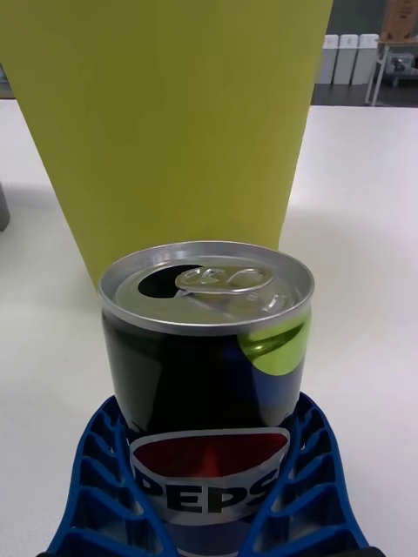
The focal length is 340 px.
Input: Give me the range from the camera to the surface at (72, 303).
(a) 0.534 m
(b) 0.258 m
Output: b
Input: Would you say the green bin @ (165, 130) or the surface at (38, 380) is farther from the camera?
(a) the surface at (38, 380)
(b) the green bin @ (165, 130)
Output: a
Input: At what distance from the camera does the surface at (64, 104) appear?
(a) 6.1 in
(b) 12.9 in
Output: a
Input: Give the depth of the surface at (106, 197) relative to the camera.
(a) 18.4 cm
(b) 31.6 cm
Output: a
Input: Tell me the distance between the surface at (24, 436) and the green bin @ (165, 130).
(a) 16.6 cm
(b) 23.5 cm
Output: a
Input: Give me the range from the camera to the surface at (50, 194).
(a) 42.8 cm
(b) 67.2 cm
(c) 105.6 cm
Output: a
